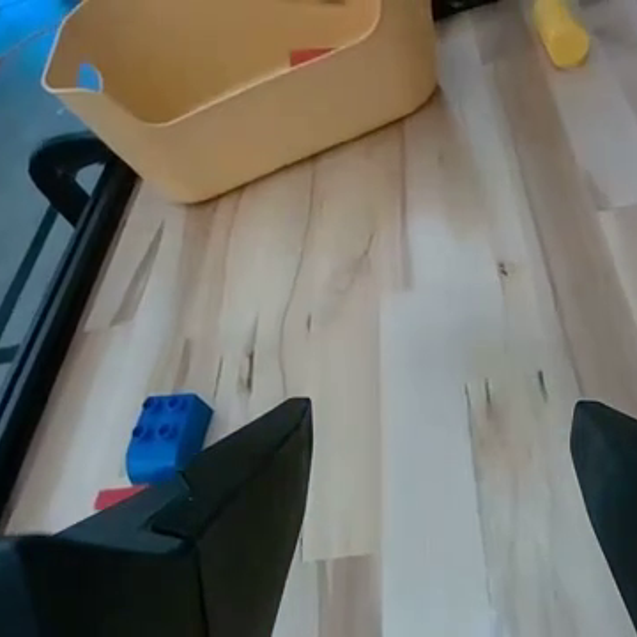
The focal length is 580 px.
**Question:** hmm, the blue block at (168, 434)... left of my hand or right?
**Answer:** Left!

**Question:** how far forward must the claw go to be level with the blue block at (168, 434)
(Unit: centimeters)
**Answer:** Still 16.1 centimeters.

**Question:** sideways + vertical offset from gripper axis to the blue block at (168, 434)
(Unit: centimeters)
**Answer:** It's 12.6 centimeters left and 9.9 centimeters down in the gripper's frame.

